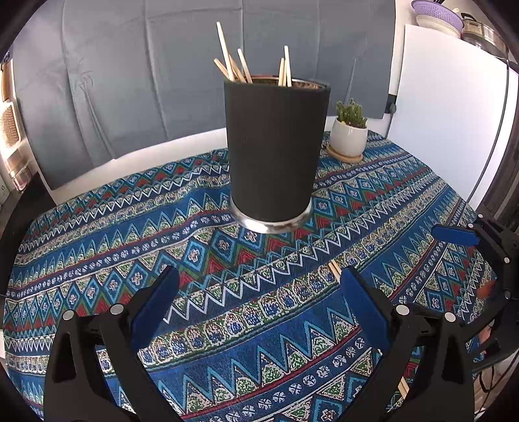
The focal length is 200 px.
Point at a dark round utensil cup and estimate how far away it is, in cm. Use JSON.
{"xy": [274, 125], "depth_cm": 15.5}
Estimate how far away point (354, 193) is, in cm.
29.6
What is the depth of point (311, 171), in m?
0.209
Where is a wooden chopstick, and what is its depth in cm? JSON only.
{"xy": [226, 55], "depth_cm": 14.9}
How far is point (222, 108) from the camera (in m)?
0.423
